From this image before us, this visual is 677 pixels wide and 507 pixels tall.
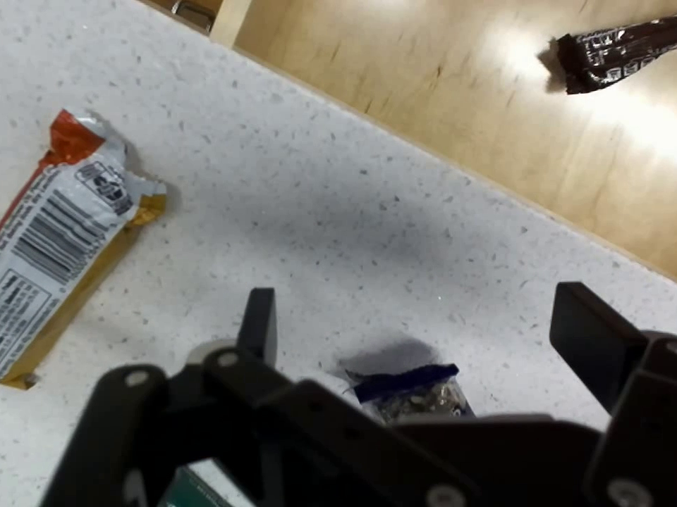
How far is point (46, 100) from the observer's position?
19.6cm

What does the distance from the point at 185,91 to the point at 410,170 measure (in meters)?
0.090

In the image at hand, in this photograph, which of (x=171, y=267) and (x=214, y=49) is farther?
(x=171, y=267)

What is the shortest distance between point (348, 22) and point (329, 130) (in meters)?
0.163

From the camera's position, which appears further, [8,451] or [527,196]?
[527,196]

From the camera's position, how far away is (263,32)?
292 mm

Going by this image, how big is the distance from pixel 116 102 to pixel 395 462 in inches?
6.89

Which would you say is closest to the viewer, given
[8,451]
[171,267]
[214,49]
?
[214,49]

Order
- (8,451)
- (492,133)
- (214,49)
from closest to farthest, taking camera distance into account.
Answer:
(214,49) < (8,451) < (492,133)

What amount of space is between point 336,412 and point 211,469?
0.189 m

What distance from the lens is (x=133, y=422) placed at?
9.1cm

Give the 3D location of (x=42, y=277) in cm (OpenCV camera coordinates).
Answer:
(-11.3, 0.9, 19.2)

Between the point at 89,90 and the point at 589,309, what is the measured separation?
0.188 metres

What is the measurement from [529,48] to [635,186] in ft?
0.380

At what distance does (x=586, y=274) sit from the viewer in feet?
0.675

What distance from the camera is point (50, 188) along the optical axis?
18.2 cm

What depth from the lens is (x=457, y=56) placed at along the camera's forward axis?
325 mm

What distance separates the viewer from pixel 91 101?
0.639 feet

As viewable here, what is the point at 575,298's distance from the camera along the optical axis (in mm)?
146

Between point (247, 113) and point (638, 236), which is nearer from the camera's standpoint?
point (247, 113)

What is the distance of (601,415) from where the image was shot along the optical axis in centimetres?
22.6

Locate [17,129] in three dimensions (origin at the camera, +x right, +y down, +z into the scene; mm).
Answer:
(-128, -50, 200)

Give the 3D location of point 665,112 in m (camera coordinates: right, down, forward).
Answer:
(0.204, -0.088, 0.329)
